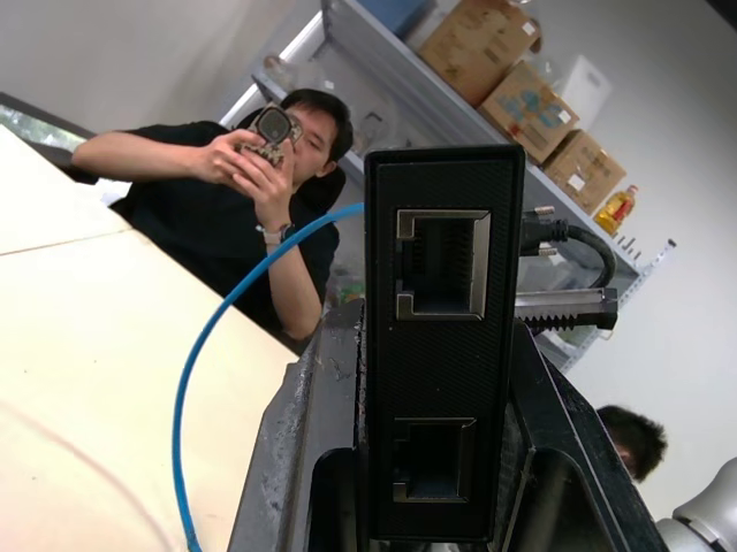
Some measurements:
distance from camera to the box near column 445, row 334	2.5 inches
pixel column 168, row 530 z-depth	10.4 inches
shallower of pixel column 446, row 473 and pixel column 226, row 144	pixel column 446, row 473
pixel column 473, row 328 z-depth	2.5 inches
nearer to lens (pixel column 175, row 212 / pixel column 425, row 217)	pixel column 425, row 217
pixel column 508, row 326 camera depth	2.5 inches
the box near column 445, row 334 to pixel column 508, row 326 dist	0.4 inches
